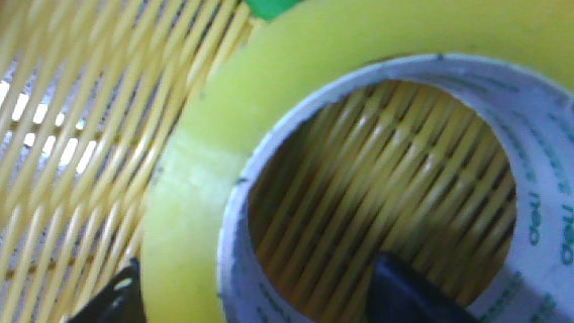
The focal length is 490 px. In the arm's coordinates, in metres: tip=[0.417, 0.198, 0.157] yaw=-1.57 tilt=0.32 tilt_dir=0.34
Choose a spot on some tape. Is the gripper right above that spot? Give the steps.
Tape: pixel (483, 33)
Where the gripper would land: (257, 299)
Error right in the image ~ 0.043 m
Error up in the image ~ 0.055 m
Image right, in the arm's axes = (cos(yaw), sin(yaw)) = (cos(-1.57), sin(-1.57)) = (0.001, -1.000)
Image up, in the arm's axes = (-sin(yaw), cos(yaw)) = (1.000, 0.001)
Move = error right * image right + error up * image up = 0.043 * (0.001, -1.000) + 0.055 * (1.000, 0.001) = (0.055, -0.043) m
Goal = tip + move = (0.417, 0.198) + (0.055, -0.043) = (0.472, 0.155) m
Distance to move = sqrt(0.055**2 + (-0.043)**2) = 0.070 m
Lined up (within 0.02 m)? 0.070 >= 0.02, so no
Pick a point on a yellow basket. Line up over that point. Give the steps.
Yellow basket: pixel (112, 28)
Where the gripper would land: (257, 299)
Error right in the image ~ -0.031 m
Error up in the image ~ 0.065 m
Image right, in the arm's axes = (cos(yaw), sin(yaw)) = (cos(-1.57), sin(-1.57)) = (0.001, -1.000)
Image up, in the arm's axes = (-sin(yaw), cos(yaw)) = (1.000, 0.001)
Move = error right * image right + error up * image up = -0.031 * (0.001, -1.000) + 0.065 * (1.000, 0.001) = (0.065, 0.031) m
Goal = tip + move = (0.417, 0.198) + (0.065, 0.031) = (0.482, 0.229) m
Distance to move = sqrt(0.065**2 + 0.031**2) = 0.072 m
Lined up before moving (within 0.02 m)? 0.072 >= 0.02, so no
